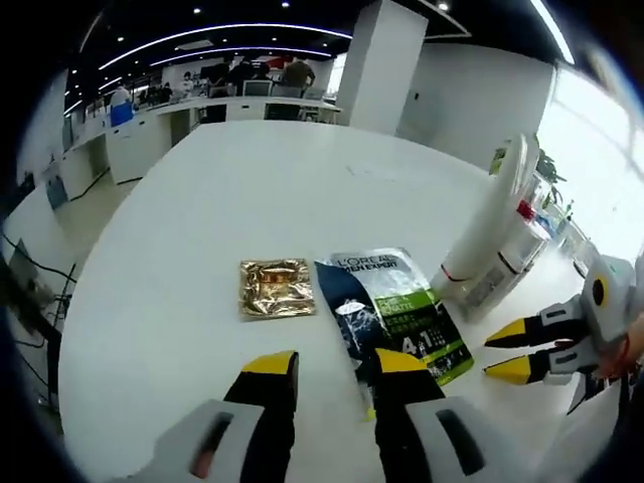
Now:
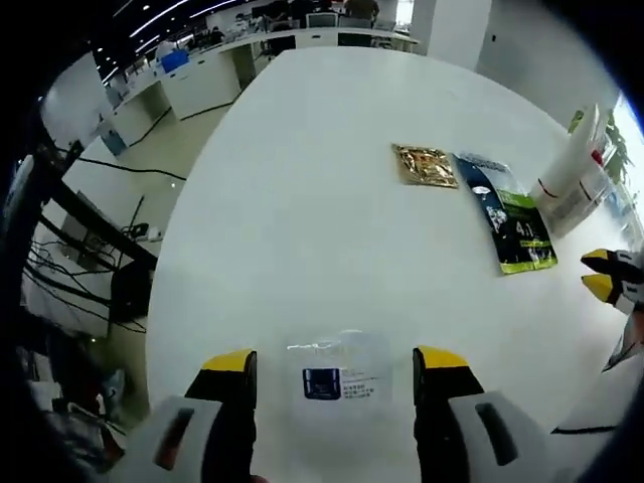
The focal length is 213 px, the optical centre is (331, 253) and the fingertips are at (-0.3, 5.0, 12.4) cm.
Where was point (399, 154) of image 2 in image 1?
[246, 276]
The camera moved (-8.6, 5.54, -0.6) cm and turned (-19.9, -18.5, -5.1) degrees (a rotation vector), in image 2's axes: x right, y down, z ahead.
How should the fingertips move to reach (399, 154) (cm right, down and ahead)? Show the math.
Same point in image 1: (246, 276)
Lens distortion: too large to triangulate
Estimated depth ~ 19.9 cm
Right of the camera ~ 7.2 cm
Down from the camera ~ -10.5 cm
From the fingertips = (right, down, depth) - fingertips = (7.2, -10.5, 19.9) - (-0.3, 5.0, 12.4) = (7.5, -15.5, 7.5) cm
Between the fingers? no
